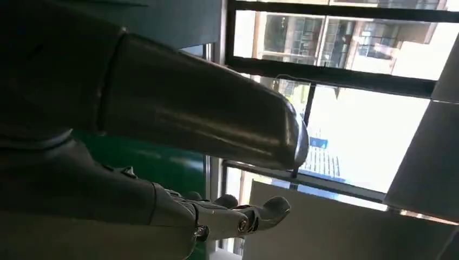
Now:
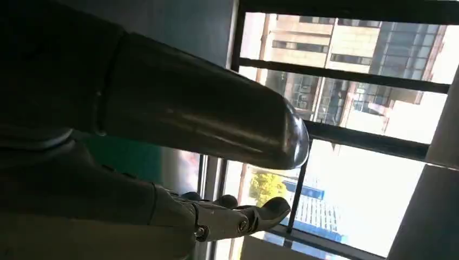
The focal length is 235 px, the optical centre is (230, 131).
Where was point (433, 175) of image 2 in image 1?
[437, 112]
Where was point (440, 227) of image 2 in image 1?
[439, 164]
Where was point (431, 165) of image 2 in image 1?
[437, 101]
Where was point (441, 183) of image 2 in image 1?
[445, 122]
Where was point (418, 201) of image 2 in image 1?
[420, 141]
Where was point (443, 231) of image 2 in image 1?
[442, 168]
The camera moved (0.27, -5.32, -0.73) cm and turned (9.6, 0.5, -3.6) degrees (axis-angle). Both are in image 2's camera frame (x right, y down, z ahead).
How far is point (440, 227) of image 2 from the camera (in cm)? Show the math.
In image 1: (439, 164)
Lens distortion: small
With the camera's turn undone = (439, 164) rotated by (-9.6, -0.5, 3.6) degrees = (441, 219)
Disparity in y = 219 − 227 = -8 px, too small to triangulate
Estimated depth ≈ 141.1 cm
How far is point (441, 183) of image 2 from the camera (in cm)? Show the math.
In image 1: (445, 122)
Lens distortion: small
With the camera's turn undone = (445, 122) rotated by (-9.6, -0.5, 3.6) degrees = (443, 175)
Disparity in y = 175 − 183 = -8 px, too small to triangulate
Estimated depth ≈ 137.9 cm
